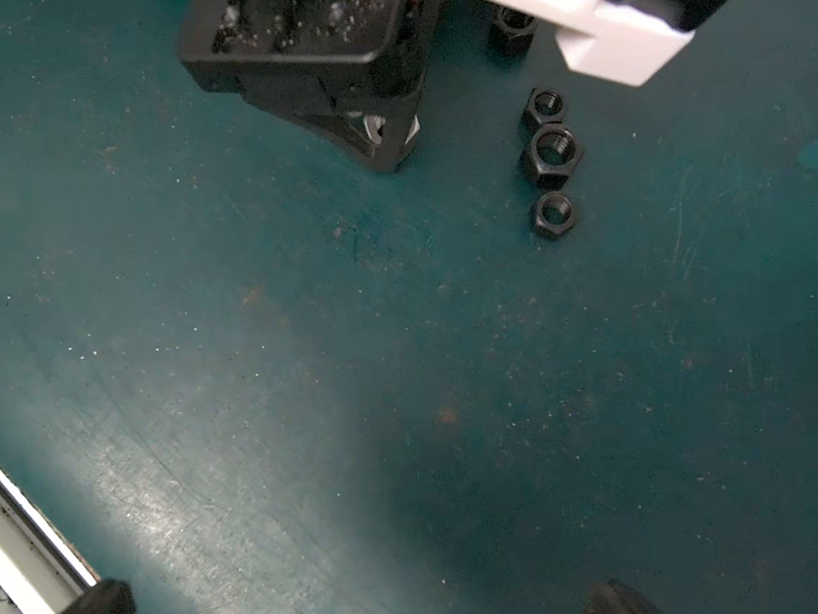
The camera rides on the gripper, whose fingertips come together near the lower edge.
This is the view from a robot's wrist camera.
What horizontal-and-vertical displacement aligns the gripper with the black nut at (552, 155) (cm)? Format: JSON Positive means right and up.
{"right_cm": 9.6, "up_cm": 6.2}

How far does the hand have to reach forward to get level with the black nut at (552, 155) (cm)? Format: JSON
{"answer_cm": 17.7}

